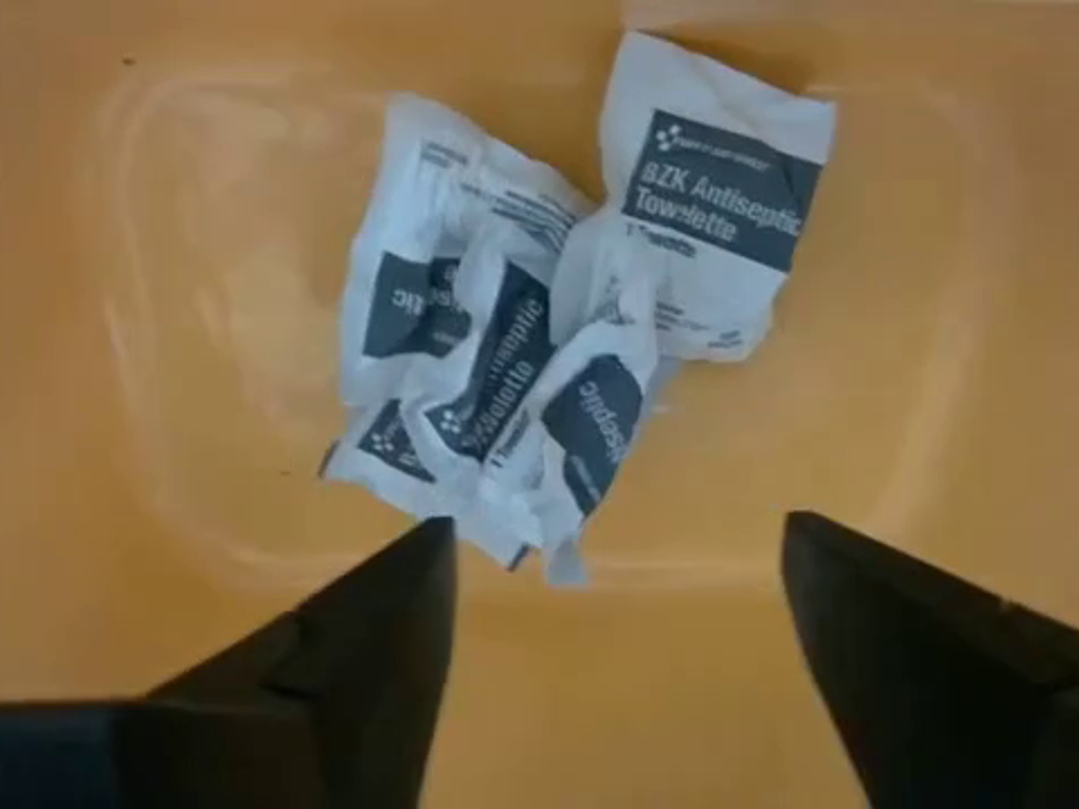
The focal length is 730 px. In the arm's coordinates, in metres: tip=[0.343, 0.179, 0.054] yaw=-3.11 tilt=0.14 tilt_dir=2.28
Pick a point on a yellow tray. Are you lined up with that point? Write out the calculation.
Yellow tray: at (162, 270)
Spot straight below the gripper: (599, 482)
Error right in the picture ≈ -0.079 m
Error up in the picture ≈ 0.029 m
Picture right, in the arm's axes = (cos(yaw), sin(yaw)) = (cos(-3.11), sin(-3.11)) = (-1.000, -0.032)
Picture up, in the arm's axes = (-sin(yaw), cos(yaw)) = (0.032, -1.000)
Move = error right × picture right + error up × picture up = -0.079 × (-1.000, -0.032) + 0.029 × (0.032, -1.000) = (0.080, -0.026) m
Goal = tip + move = (0.343, 0.179) + (0.080, -0.026) = (0.423, 0.153) m
Length of the move = √(0.080² + (-0.026)²) = 0.084 m
Lined up (within 0.02 m)? 0.084 ≥ 0.02, so no
